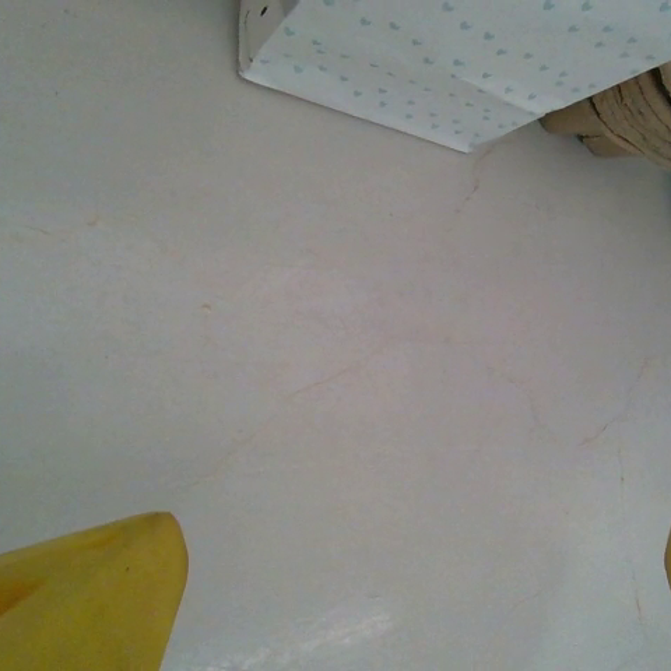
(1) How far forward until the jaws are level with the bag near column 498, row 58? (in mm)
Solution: 137 mm
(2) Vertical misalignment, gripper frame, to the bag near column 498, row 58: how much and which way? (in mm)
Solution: 76 mm up
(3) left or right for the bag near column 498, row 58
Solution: Right
